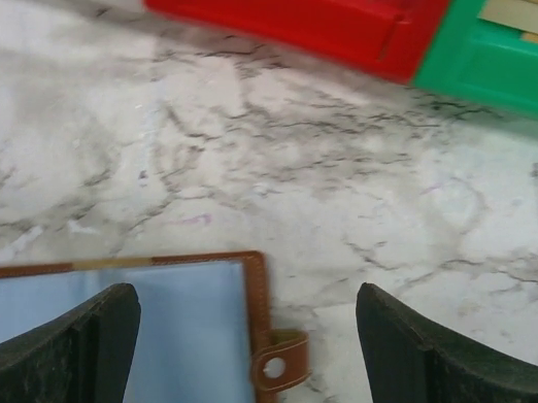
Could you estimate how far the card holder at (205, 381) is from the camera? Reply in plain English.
22.3 cm from the camera.

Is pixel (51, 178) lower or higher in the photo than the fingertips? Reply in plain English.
Pixel (51, 178) is higher in the photo.

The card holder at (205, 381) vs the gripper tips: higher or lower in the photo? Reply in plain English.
The card holder at (205, 381) is lower in the photo.

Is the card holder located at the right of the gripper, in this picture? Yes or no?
No.

